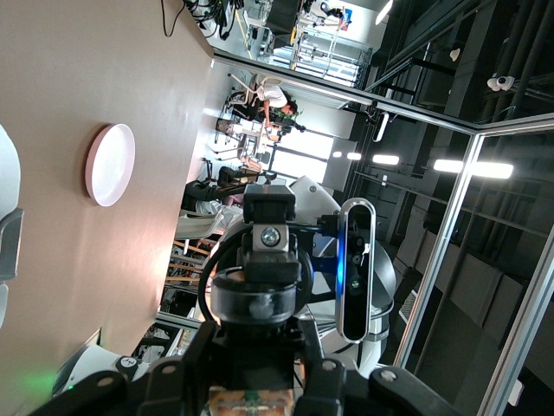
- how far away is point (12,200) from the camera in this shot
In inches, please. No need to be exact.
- around 11 in
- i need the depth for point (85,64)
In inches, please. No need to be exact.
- around 22 in
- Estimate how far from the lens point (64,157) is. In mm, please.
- around 568 mm
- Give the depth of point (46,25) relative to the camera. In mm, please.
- around 462 mm
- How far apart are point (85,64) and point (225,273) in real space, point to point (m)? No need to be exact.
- around 0.58 m
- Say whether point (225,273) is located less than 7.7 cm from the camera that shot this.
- no
